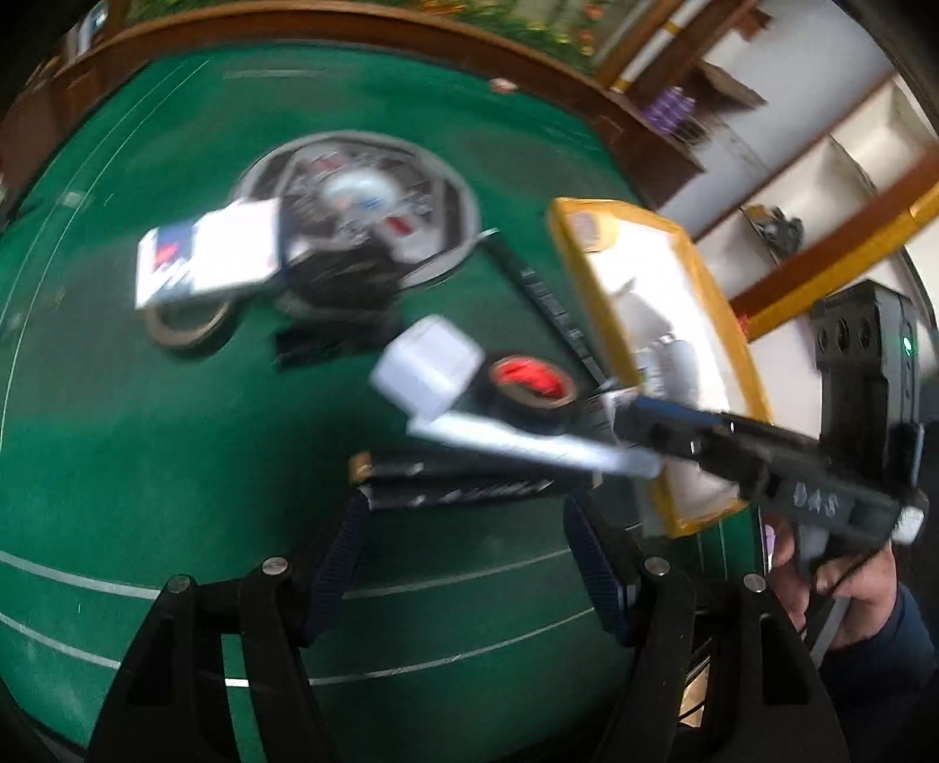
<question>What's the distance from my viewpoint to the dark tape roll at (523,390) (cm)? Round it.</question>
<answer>19 cm</answer>
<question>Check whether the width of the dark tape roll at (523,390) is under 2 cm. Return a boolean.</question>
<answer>false</answer>
